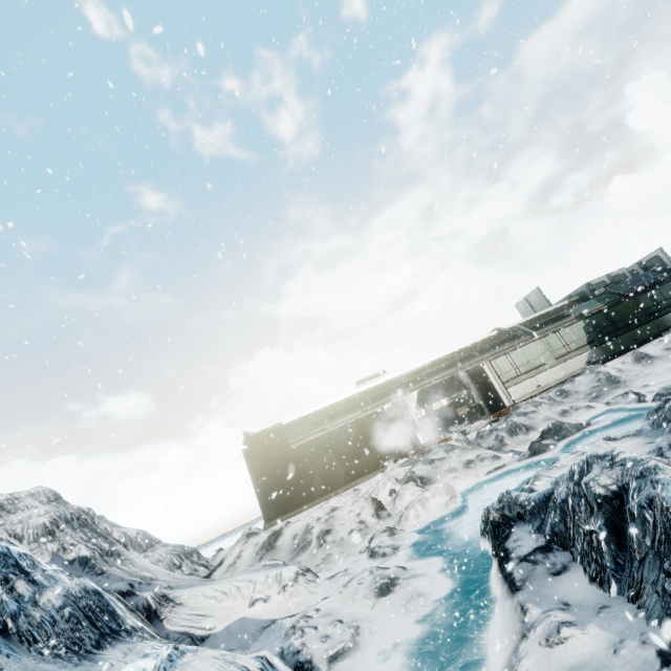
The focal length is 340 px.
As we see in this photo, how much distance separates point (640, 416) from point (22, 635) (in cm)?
1570

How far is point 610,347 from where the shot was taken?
65.3 feet

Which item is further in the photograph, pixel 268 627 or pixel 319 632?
pixel 268 627

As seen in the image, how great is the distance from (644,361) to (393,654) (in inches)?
673

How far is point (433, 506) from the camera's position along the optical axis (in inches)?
391

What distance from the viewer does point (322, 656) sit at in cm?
497

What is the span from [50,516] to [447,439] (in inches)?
597

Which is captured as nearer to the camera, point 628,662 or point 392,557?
point 628,662

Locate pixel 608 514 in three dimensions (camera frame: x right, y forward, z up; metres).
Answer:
(3.33, 4.09, -2.18)

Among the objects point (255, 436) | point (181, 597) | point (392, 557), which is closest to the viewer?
point (392, 557)

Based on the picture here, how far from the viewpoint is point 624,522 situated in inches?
156

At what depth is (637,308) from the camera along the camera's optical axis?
20938 mm

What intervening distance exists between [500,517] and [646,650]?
10.5ft

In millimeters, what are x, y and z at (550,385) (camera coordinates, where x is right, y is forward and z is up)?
(12131, 18891, -2804)

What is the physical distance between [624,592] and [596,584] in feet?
1.53

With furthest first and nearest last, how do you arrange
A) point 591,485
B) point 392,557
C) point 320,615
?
point 392,557 → point 320,615 → point 591,485

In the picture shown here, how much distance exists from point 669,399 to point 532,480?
493cm

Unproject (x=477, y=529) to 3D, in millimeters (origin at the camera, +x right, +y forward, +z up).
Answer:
(3411, 8055, -4669)

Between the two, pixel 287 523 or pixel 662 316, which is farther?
pixel 662 316

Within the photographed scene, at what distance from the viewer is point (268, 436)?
19469 millimetres

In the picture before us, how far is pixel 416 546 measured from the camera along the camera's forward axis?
8203 mm

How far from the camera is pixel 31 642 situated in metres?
5.46

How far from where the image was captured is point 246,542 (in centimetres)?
1241
